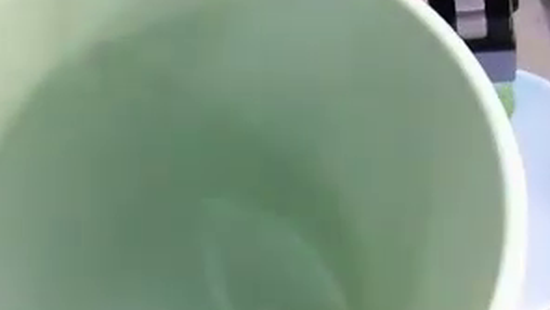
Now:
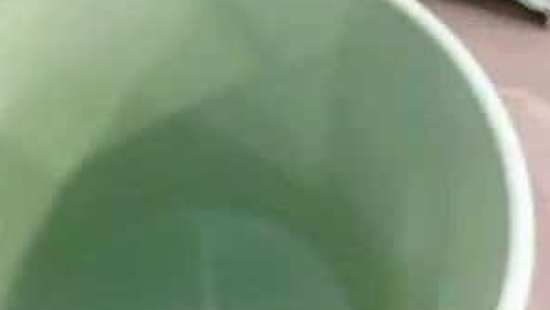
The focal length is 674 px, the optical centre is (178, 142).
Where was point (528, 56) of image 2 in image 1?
hidden
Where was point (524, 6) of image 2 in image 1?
hidden
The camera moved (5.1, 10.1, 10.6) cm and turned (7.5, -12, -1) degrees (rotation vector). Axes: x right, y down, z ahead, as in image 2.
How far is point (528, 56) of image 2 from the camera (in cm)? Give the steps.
Same point in image 1: hidden, so can't triangulate
Depth ≈ 47.1 cm
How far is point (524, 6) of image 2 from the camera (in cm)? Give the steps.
Same point in image 1: hidden, so can't triangulate
Depth ≈ 51.2 cm
